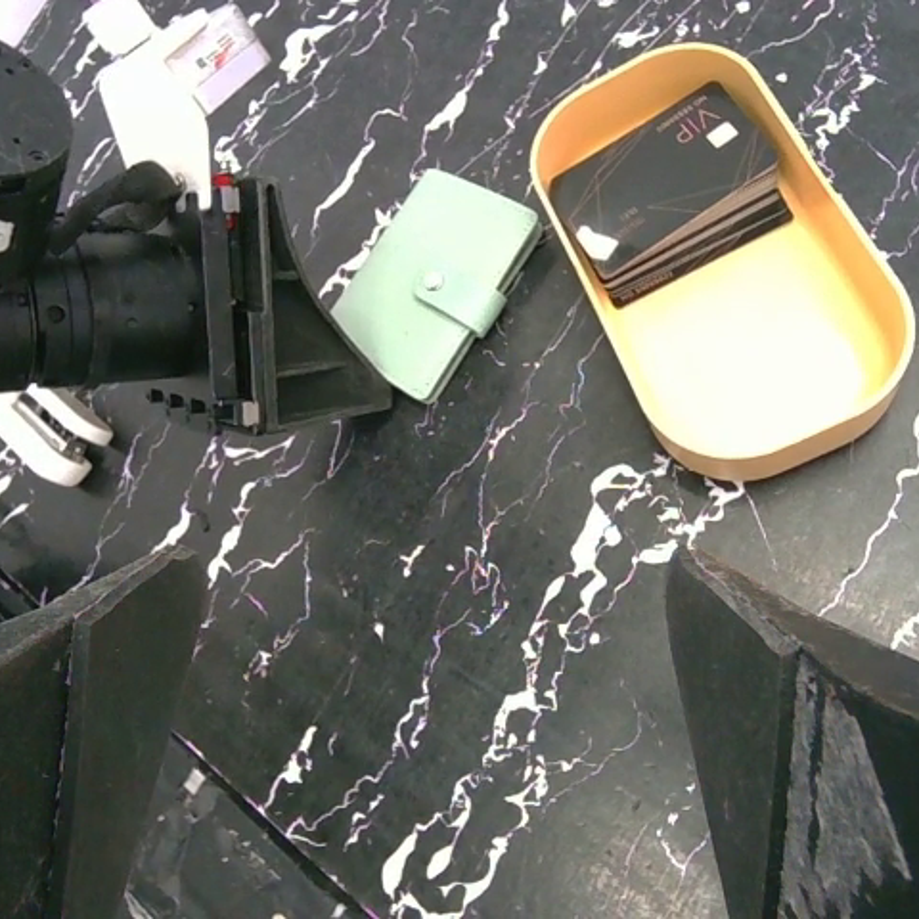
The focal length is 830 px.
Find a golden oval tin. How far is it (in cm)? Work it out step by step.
Location: (780, 353)
Endpoints: (600, 322), (841, 201)
Size in pixels = sqrt((841 - 600)^2 + (322 - 201)^2) = 270 px
Actual size: about 10.8 cm
Distance = focal length * actual size / size in pixels = 830 * 10.8 / 270 = 33.2 cm
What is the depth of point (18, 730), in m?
0.087
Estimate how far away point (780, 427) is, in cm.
33.5
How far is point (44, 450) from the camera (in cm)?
44.5
